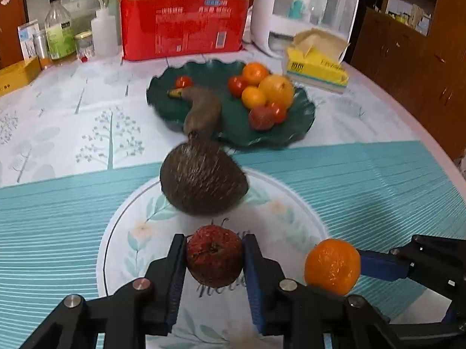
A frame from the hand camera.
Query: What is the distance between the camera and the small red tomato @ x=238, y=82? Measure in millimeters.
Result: 309mm
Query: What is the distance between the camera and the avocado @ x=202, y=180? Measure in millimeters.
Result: 159mm
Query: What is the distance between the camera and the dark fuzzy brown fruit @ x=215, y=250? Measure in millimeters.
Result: 103mm
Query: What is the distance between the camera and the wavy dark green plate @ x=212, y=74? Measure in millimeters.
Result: 370mm
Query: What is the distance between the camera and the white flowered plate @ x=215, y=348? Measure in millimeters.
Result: 131mm
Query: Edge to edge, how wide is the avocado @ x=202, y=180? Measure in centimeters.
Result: 6.1cm
